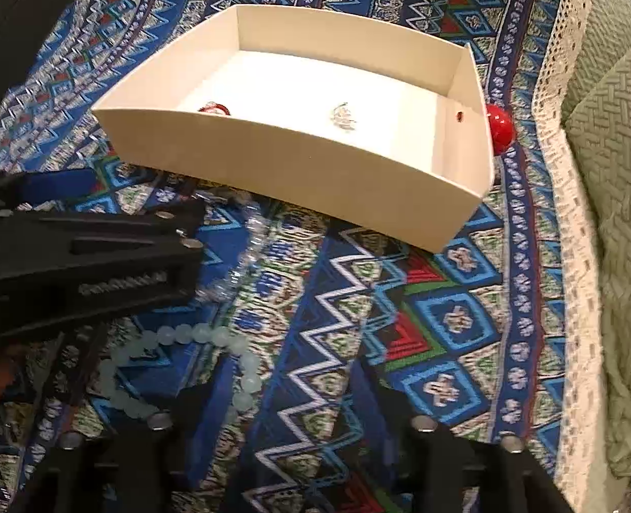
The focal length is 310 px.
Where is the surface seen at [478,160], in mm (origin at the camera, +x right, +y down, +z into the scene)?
(72, -44, 120)

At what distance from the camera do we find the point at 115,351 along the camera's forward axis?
0.382 feet

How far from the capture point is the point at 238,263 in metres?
0.143

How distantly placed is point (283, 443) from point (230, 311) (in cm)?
6.1

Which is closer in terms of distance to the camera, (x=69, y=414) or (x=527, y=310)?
(x=69, y=414)

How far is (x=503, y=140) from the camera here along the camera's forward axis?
15.4 cm

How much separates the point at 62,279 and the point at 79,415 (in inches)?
3.51

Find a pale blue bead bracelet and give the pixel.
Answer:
(213, 337)

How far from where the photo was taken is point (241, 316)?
5.13 inches

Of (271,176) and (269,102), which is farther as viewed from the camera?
(269,102)

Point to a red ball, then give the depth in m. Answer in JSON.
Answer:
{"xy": [501, 127], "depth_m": 0.151}

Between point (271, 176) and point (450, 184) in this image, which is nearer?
point (450, 184)

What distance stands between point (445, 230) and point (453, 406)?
7.8 centimetres

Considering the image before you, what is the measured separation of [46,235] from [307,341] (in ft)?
0.341

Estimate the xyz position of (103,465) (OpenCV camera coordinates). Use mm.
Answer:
(-53, 51, 51)

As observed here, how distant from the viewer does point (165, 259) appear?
83mm

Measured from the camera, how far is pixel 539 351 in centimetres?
13.1

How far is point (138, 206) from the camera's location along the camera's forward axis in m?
0.157

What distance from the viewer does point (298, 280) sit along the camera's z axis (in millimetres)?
141
